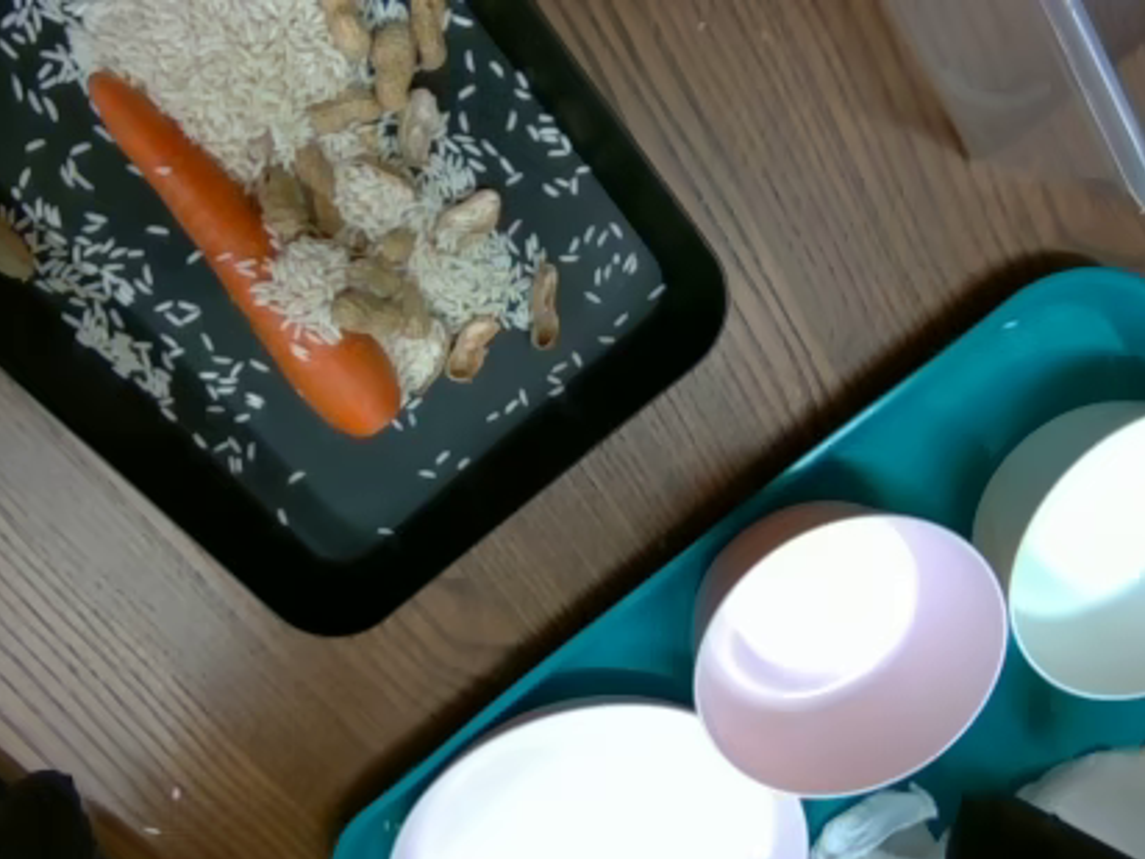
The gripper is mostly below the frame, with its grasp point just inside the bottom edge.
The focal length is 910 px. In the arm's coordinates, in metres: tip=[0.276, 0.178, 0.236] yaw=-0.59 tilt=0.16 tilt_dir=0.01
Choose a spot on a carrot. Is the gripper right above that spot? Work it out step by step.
Carrot: pixel (346, 385)
Spot straight below the gripper: (427, 358)
Error right in the image ≈ -0.027 m
Error up in the image ≈ -0.004 m
Image right, in the arm's axes = (cos(yaw), sin(yaw)) = (cos(-0.59), sin(-0.59)) = (0.831, -0.556)
Image up, in the arm's axes = (-sin(yaw), cos(yaw)) = (0.556, 0.831)
Move = error right * image right + error up * image up = -0.027 * (0.831, -0.556) + (-0.004) * (0.556, 0.831) = (-0.025, 0.012) m
Goal = tip + move = (0.276, 0.178) + (-0.025, 0.012) = (0.251, 0.190) m
Length of the move = sqrt((-0.025)^2 + 0.012^2) = 0.028 m
Lined up (within 0.02 m)? 0.028 >= 0.02, so no
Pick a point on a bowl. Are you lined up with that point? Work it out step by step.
Bowl: pixel (1143, 518)
Spot straight below the gripper: (427, 358)
Error right in the image ≈ 0.293 m
Error up in the image ≈ -0.069 m
Image right, in the arm's axes = (cos(yaw), sin(yaw)) = (cos(-0.59), sin(-0.59)) = (0.831, -0.556)
Image up, in the arm's axes = (-sin(yaw), cos(yaw)) = (0.556, 0.831)
Move = error right * image right + error up * image up = 0.293 * (0.831, -0.556) + (-0.069) * (0.556, 0.831) = (0.205, -0.220) m
Goal = tip + move = (0.276, 0.178) + (0.205, -0.220) = (0.481, -0.042) m
Length of the move = sqrt(0.205^2 + (-0.220)^2) = 0.301 m
Lined up (within 0.02 m)? 0.301 >= 0.02, so no
